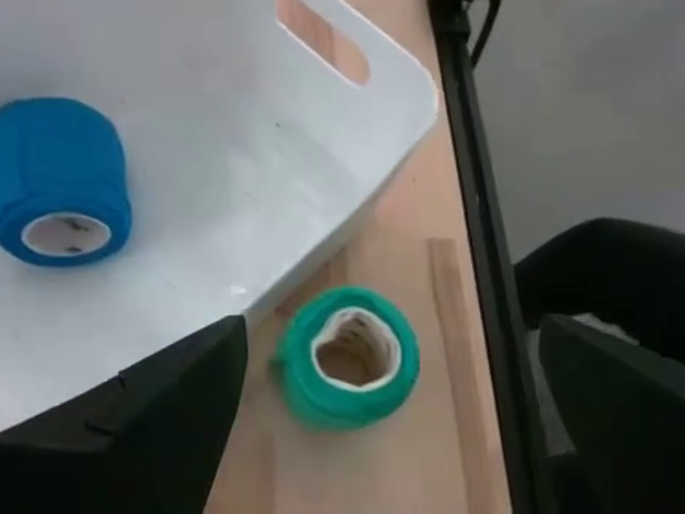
how far forward must the claw go to be level with the blue bandage roll at [56, 183]
Options: 3.7cm | 7.8cm
Answer:
7.8cm
Side offset from my fingertips to the green bandage roll at [348, 354]?
Answer:
left 1.2cm
Aligning with the blue bandage roll at [56, 183]. Lateral correction? Vertical correction?
Options: right 11.9cm and up 1.7cm | left 11.9cm and up 1.7cm
Answer:
left 11.9cm and up 1.7cm
